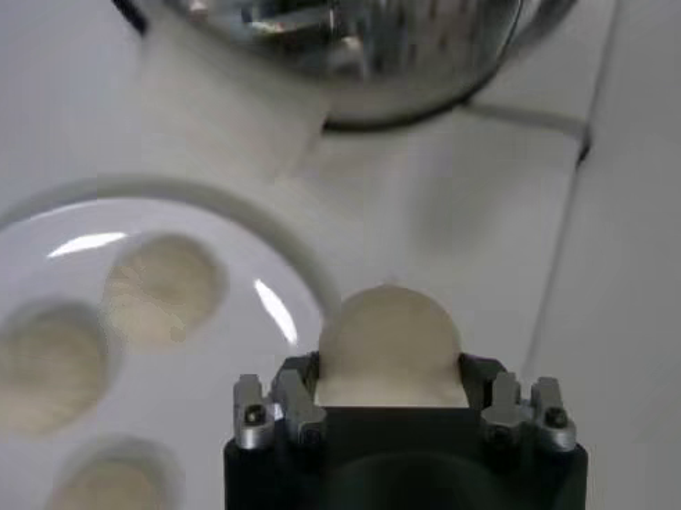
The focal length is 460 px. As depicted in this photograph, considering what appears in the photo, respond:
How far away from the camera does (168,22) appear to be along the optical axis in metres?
0.204

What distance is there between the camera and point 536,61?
1.561 ft

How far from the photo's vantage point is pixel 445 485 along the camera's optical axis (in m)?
0.123

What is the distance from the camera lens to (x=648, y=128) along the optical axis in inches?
19.59

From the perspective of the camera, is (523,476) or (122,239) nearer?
(523,476)

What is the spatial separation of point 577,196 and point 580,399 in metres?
0.214

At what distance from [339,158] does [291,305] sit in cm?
14.2

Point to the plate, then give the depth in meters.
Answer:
(100, 229), 0.357 meters

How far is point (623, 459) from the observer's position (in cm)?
46.8

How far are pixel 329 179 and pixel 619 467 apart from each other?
1.405 feet

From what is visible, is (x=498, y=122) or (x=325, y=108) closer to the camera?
(x=325, y=108)

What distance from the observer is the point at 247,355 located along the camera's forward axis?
386 millimetres

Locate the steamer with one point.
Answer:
[337,56]

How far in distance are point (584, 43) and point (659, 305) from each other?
30.3 cm

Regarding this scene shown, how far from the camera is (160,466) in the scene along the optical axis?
0.368 m

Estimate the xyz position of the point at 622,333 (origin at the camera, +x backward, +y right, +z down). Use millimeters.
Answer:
(-478, 306, 85)

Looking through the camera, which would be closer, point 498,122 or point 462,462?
point 462,462

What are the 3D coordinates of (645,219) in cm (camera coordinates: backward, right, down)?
(-49.2, 34.2, -4.0)

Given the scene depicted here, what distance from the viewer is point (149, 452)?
0.368 metres
